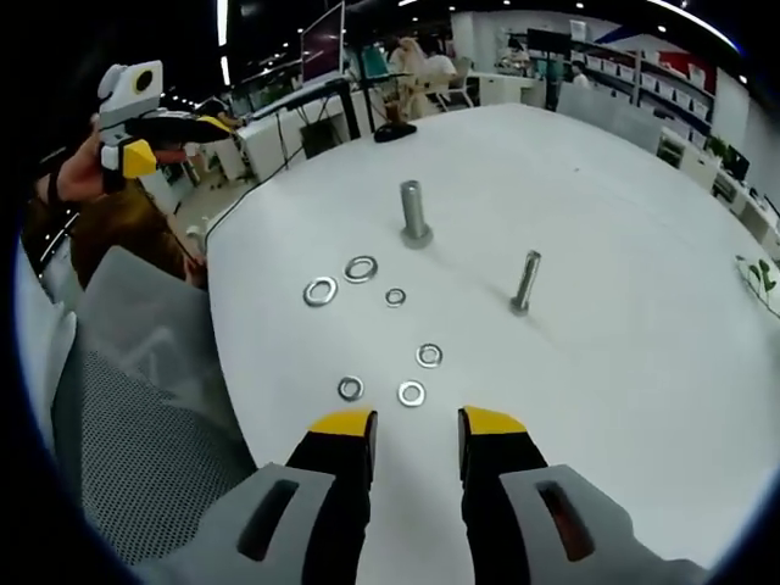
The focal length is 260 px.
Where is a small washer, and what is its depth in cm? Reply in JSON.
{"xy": [354, 277], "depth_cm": 23.5}
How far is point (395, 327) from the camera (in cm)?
19.5
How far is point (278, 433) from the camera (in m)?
0.15
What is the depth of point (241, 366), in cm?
18.9
